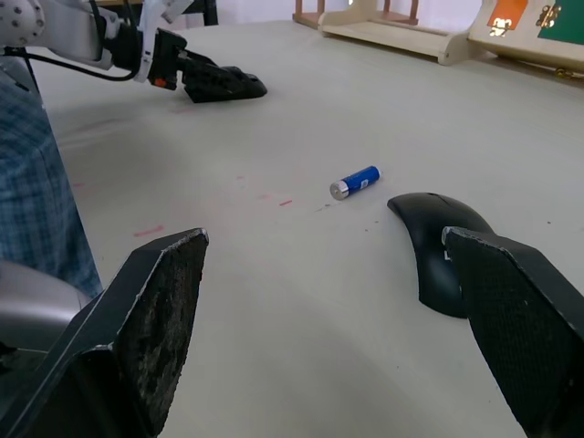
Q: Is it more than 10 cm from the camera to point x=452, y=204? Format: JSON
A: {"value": true}
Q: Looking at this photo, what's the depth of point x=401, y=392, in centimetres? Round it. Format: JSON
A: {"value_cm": 15}
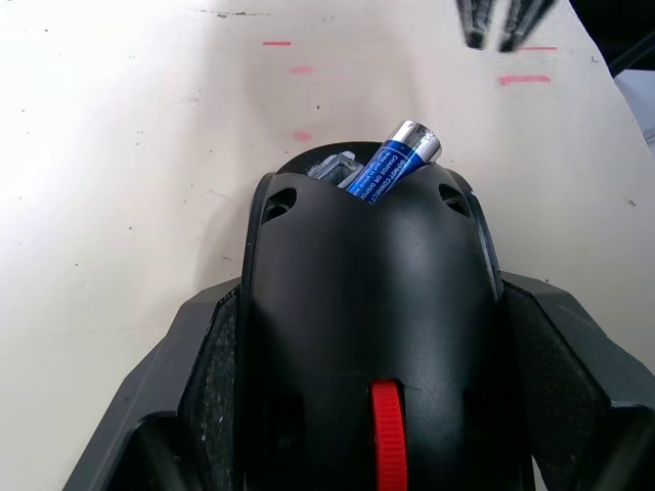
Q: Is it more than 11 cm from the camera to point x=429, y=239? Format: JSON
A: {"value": false}
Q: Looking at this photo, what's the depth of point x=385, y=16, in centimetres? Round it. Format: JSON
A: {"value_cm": 17}
